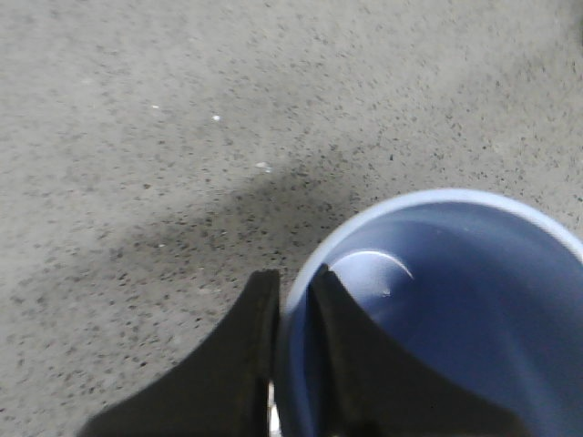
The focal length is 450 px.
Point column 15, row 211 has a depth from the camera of 222mm.
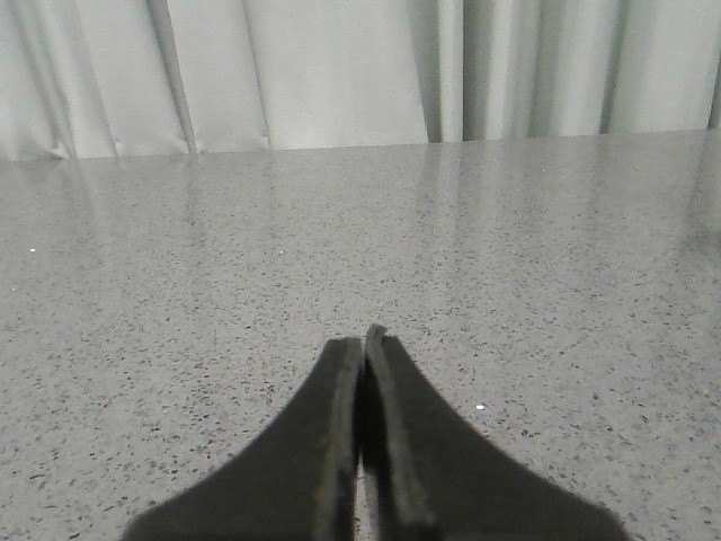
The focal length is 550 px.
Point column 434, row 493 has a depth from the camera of 64mm.
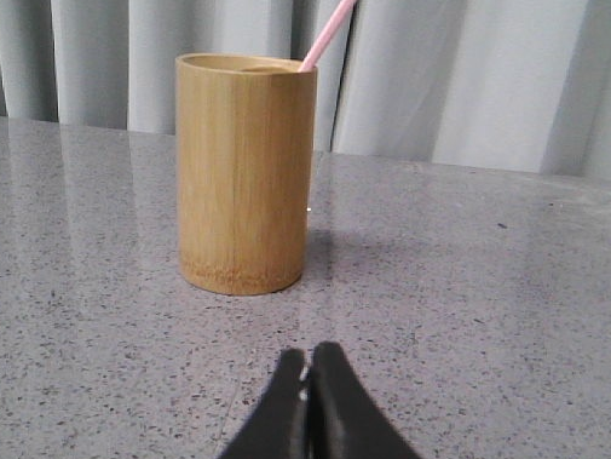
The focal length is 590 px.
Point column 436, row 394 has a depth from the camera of 277mm.
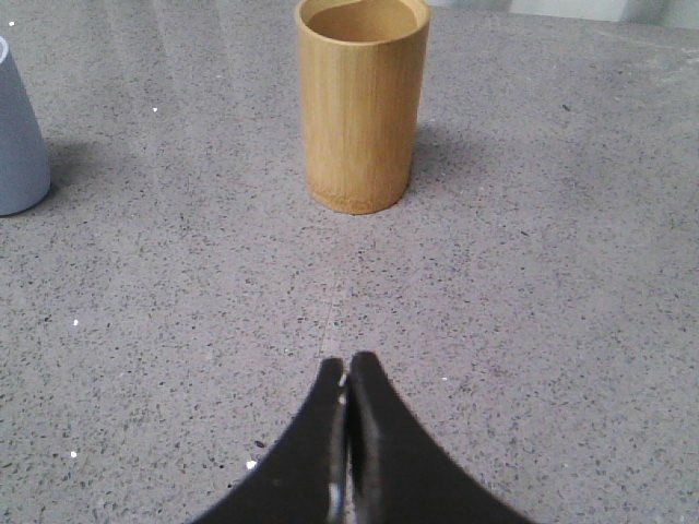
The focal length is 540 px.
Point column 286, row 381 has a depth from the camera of 297mm.
